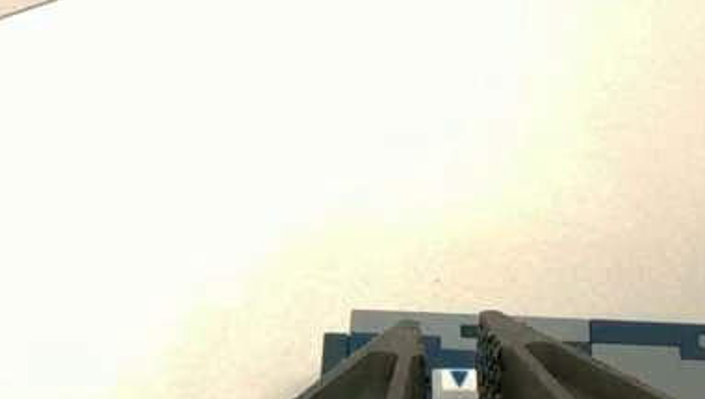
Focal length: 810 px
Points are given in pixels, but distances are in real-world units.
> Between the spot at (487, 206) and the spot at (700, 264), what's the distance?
120 millimeters
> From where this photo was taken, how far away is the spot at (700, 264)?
428 millimeters
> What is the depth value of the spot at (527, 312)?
418 millimeters
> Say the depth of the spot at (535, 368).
110 millimeters
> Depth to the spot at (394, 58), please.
493 millimeters
